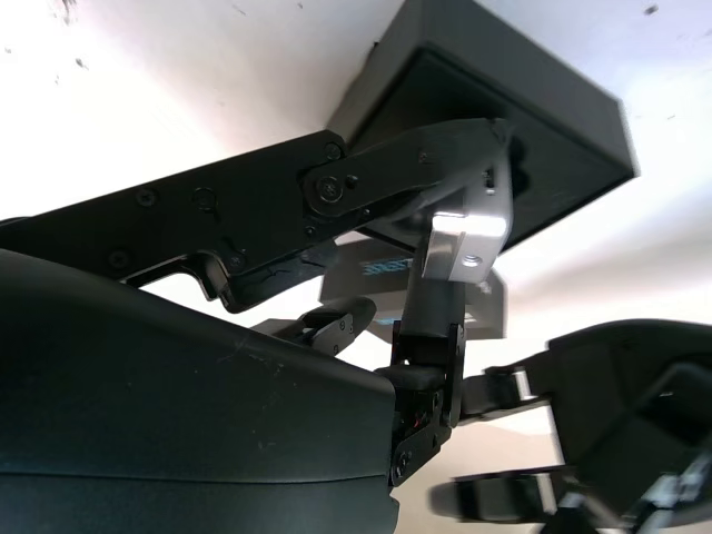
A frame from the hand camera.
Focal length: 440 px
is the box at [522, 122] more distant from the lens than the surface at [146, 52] No.
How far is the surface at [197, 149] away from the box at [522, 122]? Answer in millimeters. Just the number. 154
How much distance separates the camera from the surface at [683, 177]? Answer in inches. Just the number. 7.0
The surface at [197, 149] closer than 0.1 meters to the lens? No.
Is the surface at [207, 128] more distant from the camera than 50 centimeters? No.
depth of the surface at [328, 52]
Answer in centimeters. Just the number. 15.1
